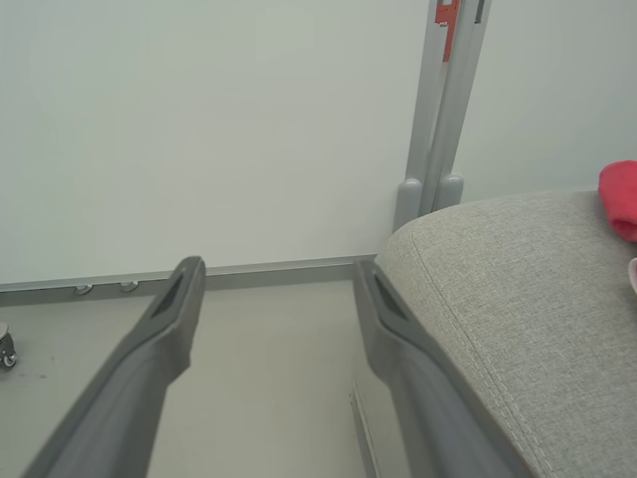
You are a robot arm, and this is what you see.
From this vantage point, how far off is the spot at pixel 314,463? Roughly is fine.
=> 50 cm
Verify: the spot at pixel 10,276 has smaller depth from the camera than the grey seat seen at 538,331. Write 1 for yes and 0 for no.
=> 0
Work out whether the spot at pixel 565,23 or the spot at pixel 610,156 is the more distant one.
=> The spot at pixel 610,156
